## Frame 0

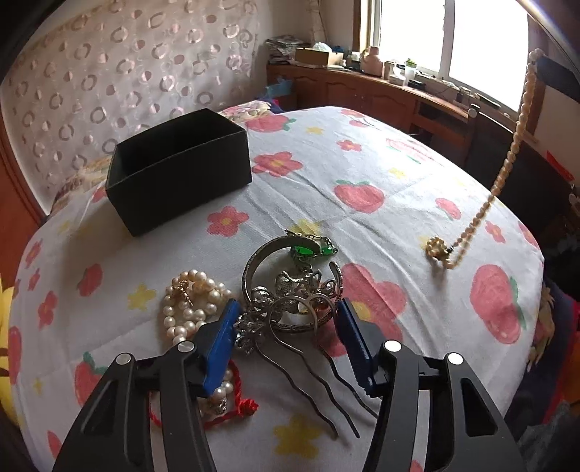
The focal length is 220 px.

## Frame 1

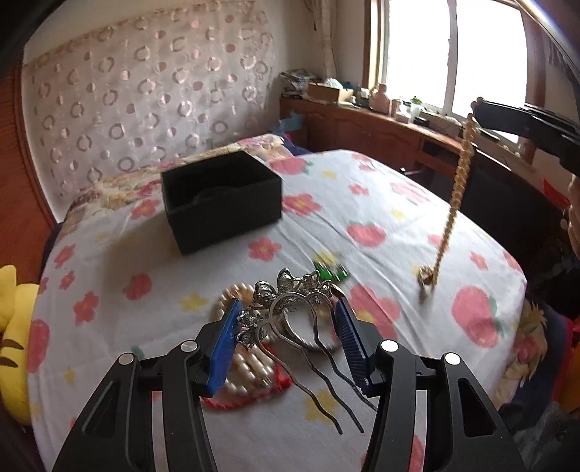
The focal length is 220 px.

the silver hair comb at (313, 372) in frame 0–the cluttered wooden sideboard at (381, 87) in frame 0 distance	1474 mm
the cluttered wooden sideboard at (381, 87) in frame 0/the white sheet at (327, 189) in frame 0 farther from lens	The cluttered wooden sideboard
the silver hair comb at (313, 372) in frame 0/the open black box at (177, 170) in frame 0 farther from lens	The open black box
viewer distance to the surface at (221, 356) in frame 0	80 mm
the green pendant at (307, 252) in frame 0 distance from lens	149 mm
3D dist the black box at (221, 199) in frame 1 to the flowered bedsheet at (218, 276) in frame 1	75 mm
